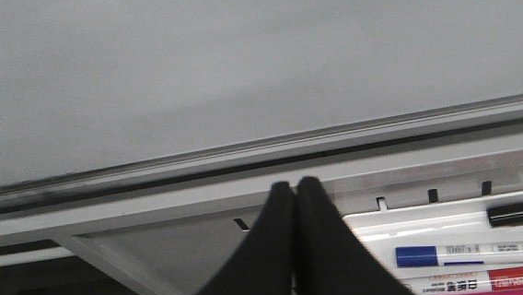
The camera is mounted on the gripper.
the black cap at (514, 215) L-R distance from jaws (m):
0.168 to the right
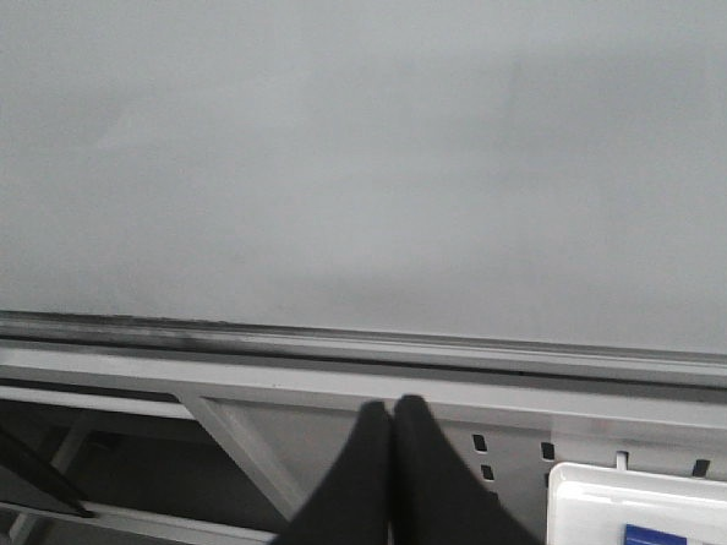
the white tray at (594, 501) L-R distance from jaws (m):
0.116 to the right
